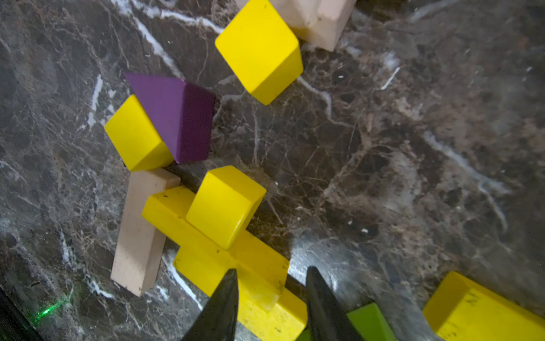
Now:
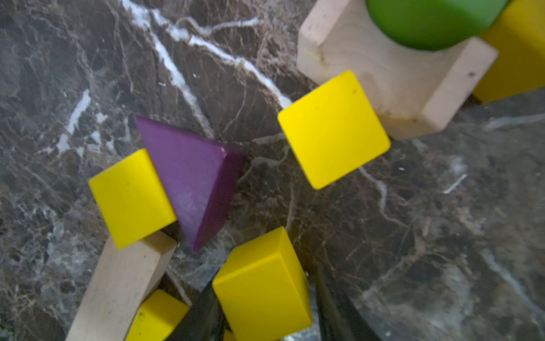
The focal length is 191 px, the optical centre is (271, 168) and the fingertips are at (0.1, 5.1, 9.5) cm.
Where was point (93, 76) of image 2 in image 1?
[101, 63]
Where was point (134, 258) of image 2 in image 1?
[149, 187]
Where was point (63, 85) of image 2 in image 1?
[83, 75]
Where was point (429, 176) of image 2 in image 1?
[365, 77]
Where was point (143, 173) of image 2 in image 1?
[135, 112]
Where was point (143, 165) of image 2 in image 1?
[134, 106]
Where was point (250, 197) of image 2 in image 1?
[224, 130]
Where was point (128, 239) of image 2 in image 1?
[134, 162]
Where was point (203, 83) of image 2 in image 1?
[176, 46]
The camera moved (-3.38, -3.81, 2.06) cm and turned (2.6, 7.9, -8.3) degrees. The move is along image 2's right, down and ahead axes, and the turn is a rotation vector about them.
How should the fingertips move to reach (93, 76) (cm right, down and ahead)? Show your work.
Match in image 1: (101, 63)
Lens distortion: small
Corrected for the turn = (101, 63) rotated by (-2.6, -7.9, 8.3) degrees = (73, 32)
Disparity in y = 32 − 76 = -44 px
Pixels from centre = 32 − 168 = -136 px
Depth = (focal length × move down − pixels from centre × move ahead) / disparity = (191 × (-3.81) − (-136) × 2.06) / (-44) = (-727.71 − (-280.16)) / (-44) = -447.55 / (-44) = 10.2 cm
Right of the camera ≈ -9.5 cm
Down from the camera ≈ -4.6 cm
From the fingertips = (right, down, depth) − fingertips = (-9.5, -4.6, 10.2) − (0.1, 5.1, 9.5) = (-9.6, -9.7, 0.7) cm
Between the fingers? no
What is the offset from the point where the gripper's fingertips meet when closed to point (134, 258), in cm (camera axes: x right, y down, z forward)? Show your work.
Match in image 1: (149, 187)
Lens distortion: small
Corrected for the turn = (149, 187) rotated by (-2.6, -7.9, 8.3) degrees = (105, 176)
Disparity in y = 176 − 258 = -82 px
Pixels from centre = 176 − 168 = 8 px
Depth = (focal length × move down − pixels from centre × move ahead) / disparity = (191 × (-3.81) − 8 × 2.06) / (-82) = (-727.71 − 16.48) / (-82) = -744.19 / (-82) = 9.1 cm
Right of the camera ≈ -6.5 cm
Down from the camera ≈ 4.0 cm
From the fingertips = (right, down, depth) − fingertips = (-6.5, 4.0, 9.1) − (0.1, 5.1, 9.5) = (-6.6, -1.1, -0.4) cm
Between the fingers? no
